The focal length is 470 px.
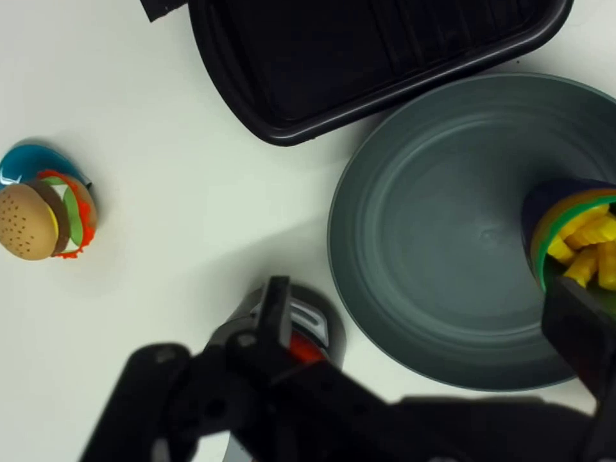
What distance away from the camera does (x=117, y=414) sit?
0.092 metres

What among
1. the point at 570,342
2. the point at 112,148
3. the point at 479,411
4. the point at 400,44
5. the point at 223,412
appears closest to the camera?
the point at 479,411

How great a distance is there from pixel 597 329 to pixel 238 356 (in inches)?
3.77

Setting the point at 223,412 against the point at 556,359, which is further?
the point at 556,359

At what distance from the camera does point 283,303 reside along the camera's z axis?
5.41 inches

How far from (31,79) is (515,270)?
17.49 inches

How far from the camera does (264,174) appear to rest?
40.1 centimetres

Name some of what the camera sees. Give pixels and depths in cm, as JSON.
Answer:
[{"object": "white bench", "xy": [154, 141], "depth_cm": 41.4}, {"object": "toy hamburger", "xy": [43, 218], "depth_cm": 38.7}, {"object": "grey plate", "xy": [444, 257], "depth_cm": 38.6}]

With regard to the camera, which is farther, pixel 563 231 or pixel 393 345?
pixel 393 345

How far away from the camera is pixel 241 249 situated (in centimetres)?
43.0

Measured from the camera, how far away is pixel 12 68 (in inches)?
16.61

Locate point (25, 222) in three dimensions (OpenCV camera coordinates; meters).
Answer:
(-0.224, -0.006, 0.383)

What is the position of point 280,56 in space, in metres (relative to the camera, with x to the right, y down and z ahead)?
(-0.021, -0.134, 0.363)

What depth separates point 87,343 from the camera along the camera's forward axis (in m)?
0.510

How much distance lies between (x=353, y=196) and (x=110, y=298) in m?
0.278

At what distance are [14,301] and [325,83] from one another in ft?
1.327

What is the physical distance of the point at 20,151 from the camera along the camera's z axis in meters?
0.435

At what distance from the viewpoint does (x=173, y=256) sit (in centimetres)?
44.8
